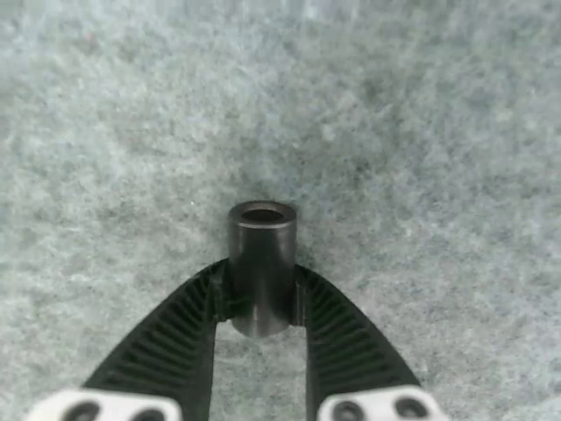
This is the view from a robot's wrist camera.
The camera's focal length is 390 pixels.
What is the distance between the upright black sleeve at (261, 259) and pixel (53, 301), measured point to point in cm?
8cm
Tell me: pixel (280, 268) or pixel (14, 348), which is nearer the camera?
Pixel (280, 268)
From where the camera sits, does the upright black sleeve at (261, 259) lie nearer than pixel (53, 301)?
Yes
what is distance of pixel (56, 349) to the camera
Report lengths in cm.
13cm
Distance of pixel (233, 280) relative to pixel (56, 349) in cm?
7cm
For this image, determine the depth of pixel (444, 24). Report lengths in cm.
10cm
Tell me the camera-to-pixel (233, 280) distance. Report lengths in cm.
11cm
